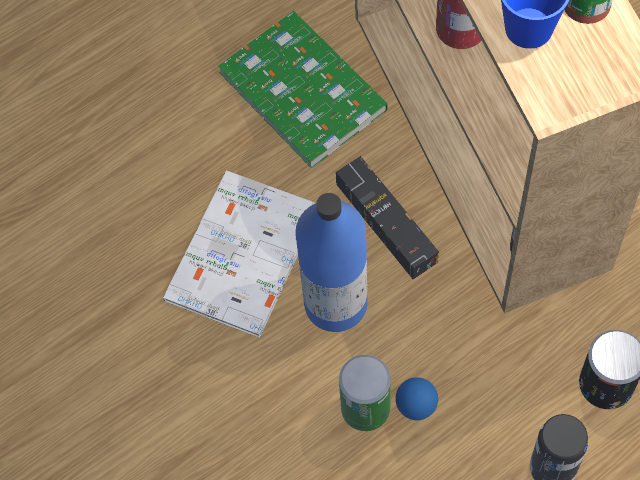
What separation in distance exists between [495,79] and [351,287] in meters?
0.33

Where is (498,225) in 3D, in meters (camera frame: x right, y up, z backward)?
(0.251, 0.020, -2.129)

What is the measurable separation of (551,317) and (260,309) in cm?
39.9

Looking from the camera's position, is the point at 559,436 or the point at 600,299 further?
the point at 600,299

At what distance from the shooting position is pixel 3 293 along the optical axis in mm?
2125

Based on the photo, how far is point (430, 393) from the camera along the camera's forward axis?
1987 mm

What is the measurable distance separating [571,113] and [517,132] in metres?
0.27

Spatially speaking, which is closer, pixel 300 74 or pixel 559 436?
pixel 559 436

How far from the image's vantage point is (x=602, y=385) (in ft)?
6.38

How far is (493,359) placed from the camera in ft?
6.75

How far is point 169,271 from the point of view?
2.13m

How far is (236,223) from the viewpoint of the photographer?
2.14m

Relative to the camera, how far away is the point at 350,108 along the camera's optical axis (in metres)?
2.21

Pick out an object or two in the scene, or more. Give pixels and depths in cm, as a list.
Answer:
- book (239, 254): 212.2 cm
- can (365, 392): 191.6 cm

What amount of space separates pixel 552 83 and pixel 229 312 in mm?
631

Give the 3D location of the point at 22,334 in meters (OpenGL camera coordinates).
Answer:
(-0.411, -0.131, -2.098)

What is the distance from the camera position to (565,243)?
1.94 metres

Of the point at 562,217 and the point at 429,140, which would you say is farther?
the point at 429,140
